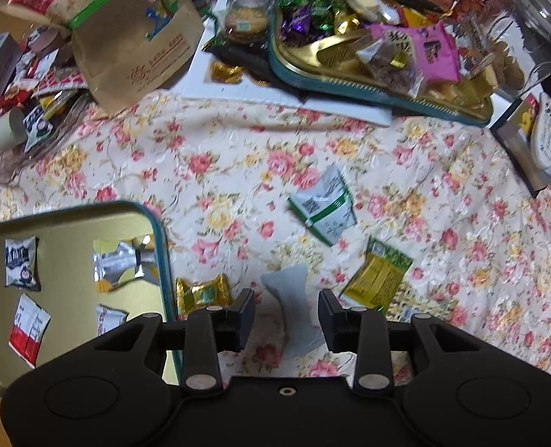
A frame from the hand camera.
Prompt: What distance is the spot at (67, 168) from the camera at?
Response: about 250 mm

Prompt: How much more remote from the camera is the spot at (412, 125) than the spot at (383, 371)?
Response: about 218 mm

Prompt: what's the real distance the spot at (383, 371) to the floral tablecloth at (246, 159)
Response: about 246 mm

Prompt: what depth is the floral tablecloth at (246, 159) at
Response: about 280 mm

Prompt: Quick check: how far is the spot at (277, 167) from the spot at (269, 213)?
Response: about 46 mm

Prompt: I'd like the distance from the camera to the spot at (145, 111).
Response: about 267 mm

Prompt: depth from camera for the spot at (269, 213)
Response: about 272 mm

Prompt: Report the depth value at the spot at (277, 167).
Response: about 281 mm

